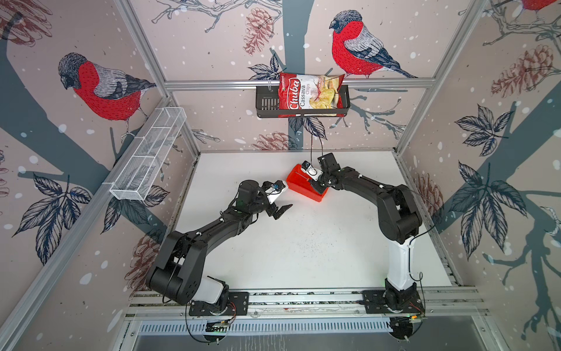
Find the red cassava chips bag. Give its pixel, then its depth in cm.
(297, 91), 89.1 cm
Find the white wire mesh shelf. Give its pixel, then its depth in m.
(156, 143), 0.837 m
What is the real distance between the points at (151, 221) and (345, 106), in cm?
95.8
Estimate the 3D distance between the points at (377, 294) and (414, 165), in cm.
69.3
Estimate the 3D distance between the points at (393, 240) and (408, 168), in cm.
77.4
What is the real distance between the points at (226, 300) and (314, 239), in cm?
40.1
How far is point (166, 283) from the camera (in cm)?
43.1
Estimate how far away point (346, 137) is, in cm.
121.1
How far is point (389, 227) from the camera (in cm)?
55.2
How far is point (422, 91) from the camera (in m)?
1.00
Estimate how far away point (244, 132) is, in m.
1.19
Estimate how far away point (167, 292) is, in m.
0.43
